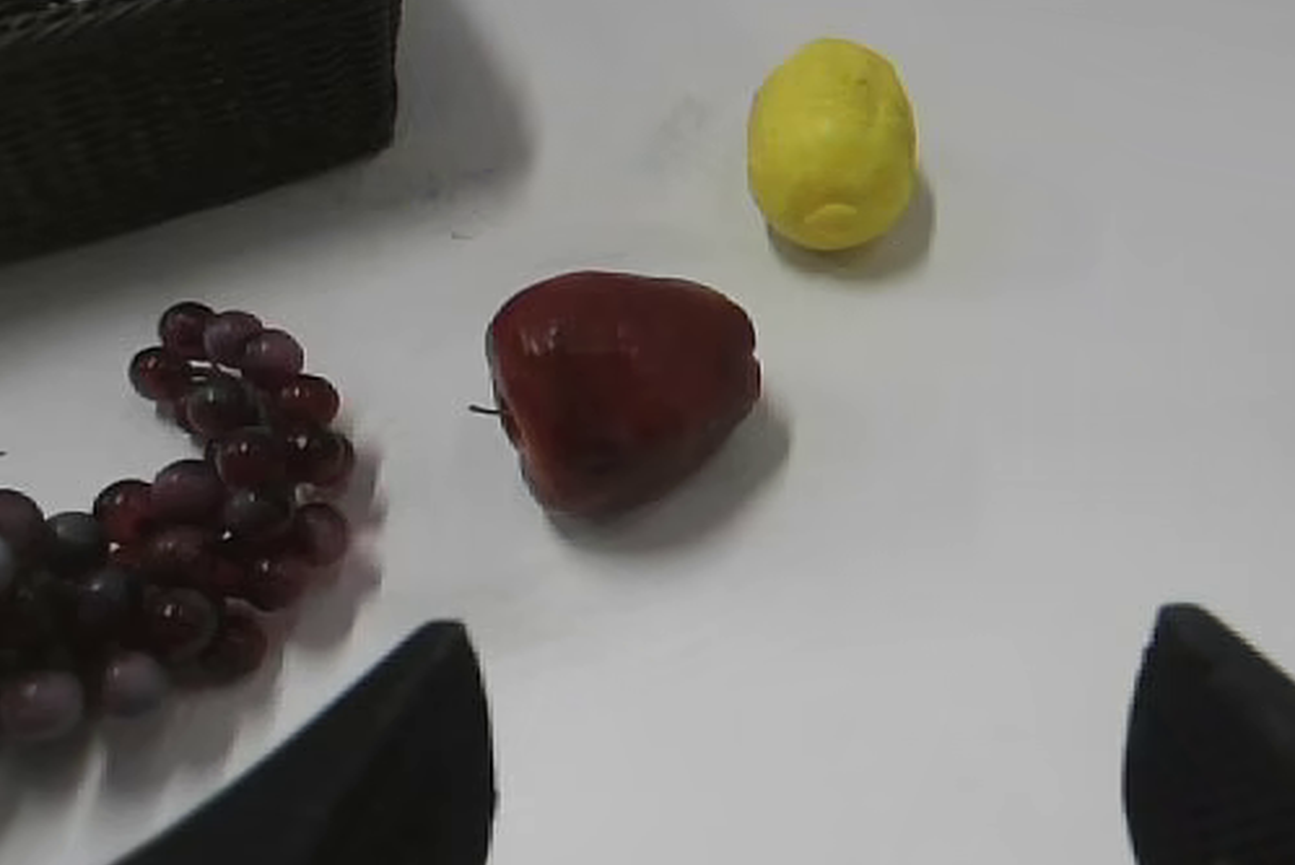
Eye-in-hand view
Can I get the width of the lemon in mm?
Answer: approx. 59mm
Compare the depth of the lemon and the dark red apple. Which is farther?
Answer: the lemon
